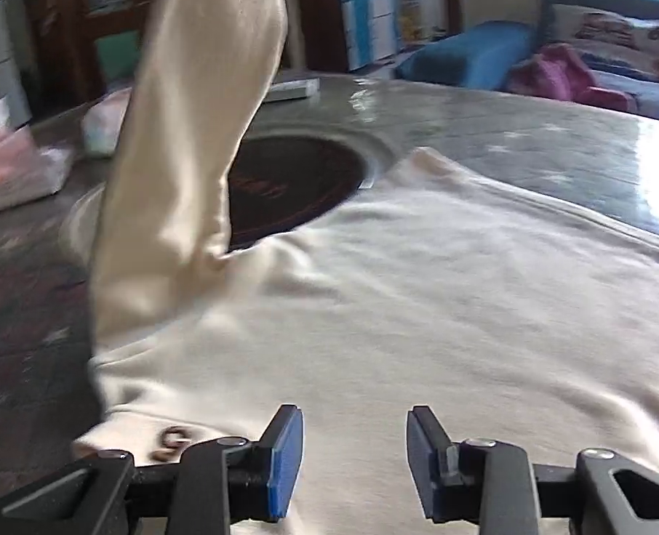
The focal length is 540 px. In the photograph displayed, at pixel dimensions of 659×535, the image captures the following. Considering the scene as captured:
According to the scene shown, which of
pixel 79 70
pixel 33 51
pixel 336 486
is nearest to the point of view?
pixel 336 486

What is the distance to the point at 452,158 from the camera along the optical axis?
48.1 centimetres

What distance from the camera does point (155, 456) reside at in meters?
0.219

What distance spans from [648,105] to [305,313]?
59.41 inches

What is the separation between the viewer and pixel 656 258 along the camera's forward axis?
1.009 feet

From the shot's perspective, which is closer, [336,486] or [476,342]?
[336,486]

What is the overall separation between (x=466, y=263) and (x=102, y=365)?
0.225 meters

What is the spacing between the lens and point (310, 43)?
263.9cm

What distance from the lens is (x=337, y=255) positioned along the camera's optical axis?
0.354 m

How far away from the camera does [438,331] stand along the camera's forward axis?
280 millimetres

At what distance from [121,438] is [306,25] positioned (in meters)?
2.712

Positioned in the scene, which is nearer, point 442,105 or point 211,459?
point 211,459

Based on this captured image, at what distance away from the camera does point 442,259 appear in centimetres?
33.5

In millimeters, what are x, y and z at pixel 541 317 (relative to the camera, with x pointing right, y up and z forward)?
(115, -27, 278)

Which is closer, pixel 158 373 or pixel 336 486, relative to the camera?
pixel 336 486

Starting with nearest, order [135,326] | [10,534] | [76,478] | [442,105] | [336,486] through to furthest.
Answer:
[10,534] → [76,478] → [336,486] → [135,326] → [442,105]

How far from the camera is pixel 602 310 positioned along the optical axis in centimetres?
27.4

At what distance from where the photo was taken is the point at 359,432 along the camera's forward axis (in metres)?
0.230

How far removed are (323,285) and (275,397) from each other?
0.092 m

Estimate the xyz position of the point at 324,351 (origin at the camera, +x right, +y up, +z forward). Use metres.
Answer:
(-0.003, -0.043, 0.278)

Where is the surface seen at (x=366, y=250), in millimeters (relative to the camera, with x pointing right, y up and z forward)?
(24, 11, 355)

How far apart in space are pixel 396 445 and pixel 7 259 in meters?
0.407

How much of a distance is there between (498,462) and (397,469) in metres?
0.137
